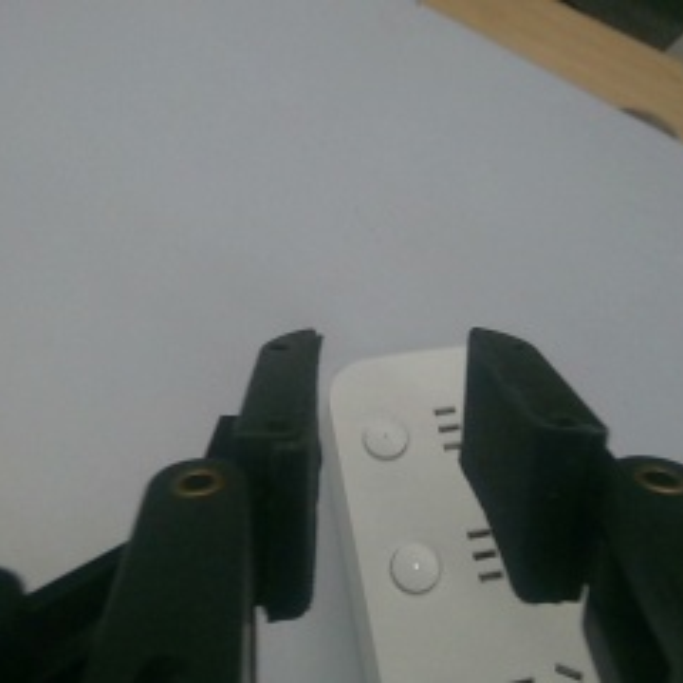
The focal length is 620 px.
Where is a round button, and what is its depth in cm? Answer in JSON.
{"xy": [414, 562], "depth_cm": 17.8}
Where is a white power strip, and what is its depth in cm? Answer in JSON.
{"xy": [445, 627], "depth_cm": 17.0}
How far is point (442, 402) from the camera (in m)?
0.203
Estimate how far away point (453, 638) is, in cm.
16.8
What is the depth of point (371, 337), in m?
0.252
